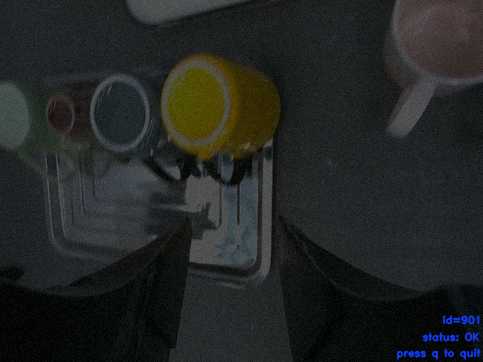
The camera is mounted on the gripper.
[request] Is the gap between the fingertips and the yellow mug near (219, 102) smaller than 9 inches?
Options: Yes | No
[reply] Yes
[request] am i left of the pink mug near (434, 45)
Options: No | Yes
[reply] Yes
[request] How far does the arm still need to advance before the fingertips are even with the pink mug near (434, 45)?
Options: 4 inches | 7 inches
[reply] 7 inches
